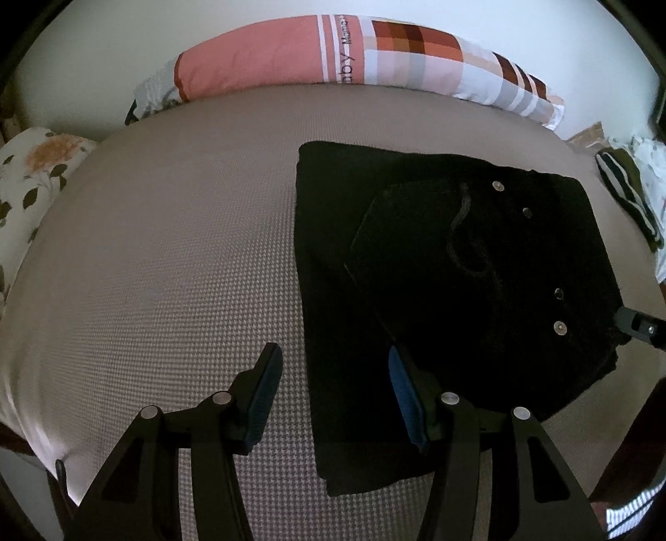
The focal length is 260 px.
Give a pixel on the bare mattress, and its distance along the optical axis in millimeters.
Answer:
[166, 271], 167 millimeters

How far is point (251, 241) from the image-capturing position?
178 millimetres

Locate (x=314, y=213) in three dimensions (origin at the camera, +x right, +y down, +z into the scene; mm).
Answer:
(-11, -41, 153)

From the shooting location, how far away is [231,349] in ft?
0.455

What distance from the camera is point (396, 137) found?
26.6 cm

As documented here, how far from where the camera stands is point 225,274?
16.5cm

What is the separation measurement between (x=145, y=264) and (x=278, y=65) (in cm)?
40.6

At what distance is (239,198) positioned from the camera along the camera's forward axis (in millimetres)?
204

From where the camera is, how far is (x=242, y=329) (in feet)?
0.477

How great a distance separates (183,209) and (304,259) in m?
0.145

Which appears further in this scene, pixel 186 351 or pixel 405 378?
pixel 186 351

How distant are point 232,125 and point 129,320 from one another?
10.98 inches

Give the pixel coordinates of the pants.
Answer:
(437, 291)

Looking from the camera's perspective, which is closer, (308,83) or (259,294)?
(259,294)

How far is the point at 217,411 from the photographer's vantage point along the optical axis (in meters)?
0.065

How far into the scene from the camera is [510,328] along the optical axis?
112mm

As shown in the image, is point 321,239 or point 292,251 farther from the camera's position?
point 292,251

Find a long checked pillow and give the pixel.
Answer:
(354, 58)

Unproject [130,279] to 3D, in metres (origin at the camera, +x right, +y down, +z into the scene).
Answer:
(-0.167, -0.001, 0.163)

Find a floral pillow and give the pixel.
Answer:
(29, 178)

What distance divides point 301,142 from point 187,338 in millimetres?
230
